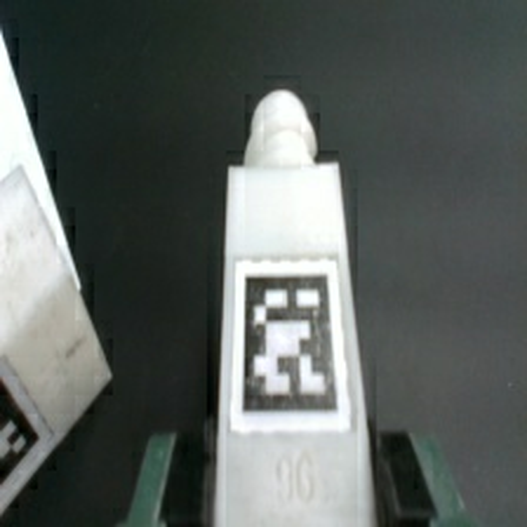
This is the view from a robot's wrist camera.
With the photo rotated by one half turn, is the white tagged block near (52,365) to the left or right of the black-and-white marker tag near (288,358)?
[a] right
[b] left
[a] right
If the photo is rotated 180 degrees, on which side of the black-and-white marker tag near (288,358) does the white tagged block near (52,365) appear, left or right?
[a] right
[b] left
[a] right
